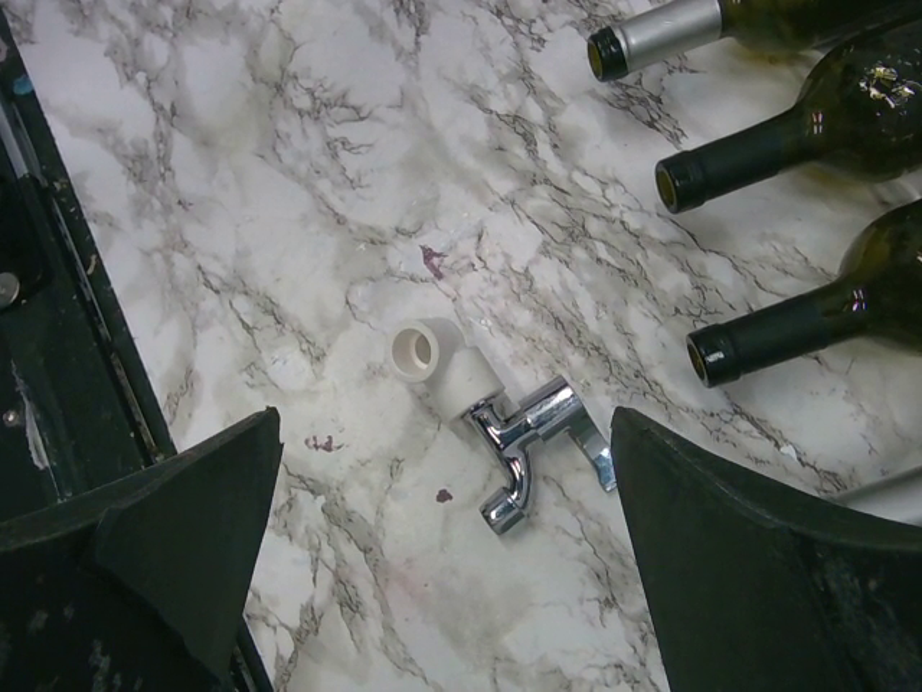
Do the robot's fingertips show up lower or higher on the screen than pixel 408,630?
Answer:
Higher.
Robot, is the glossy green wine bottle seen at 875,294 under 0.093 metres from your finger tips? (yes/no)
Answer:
No.
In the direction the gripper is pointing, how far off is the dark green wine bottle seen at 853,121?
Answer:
17.5 centimetres.
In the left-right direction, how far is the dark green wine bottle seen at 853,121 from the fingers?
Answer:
19.3 centimetres to the right.
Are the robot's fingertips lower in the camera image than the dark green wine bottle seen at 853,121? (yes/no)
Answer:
Yes.
